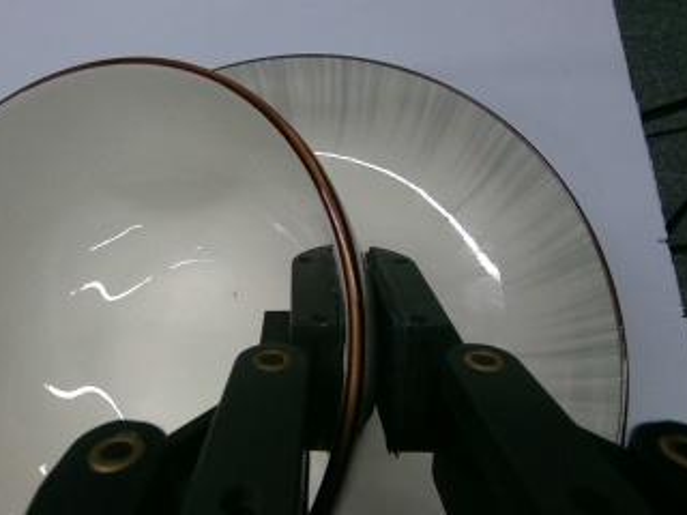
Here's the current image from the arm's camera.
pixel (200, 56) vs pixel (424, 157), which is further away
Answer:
pixel (200, 56)
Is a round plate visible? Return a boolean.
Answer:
true
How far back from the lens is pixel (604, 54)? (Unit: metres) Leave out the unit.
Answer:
0.175
